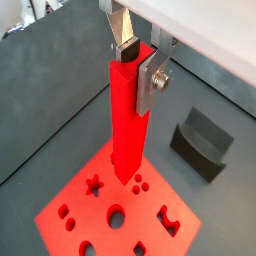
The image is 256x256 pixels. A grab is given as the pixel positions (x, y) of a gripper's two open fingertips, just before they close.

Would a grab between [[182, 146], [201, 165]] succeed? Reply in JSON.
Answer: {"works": false, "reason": "too_narrow"}

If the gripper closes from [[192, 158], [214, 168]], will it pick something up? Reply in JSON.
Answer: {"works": false, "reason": "too_narrow"}

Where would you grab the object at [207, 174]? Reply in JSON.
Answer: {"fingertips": [[179, 158], [198, 146]]}

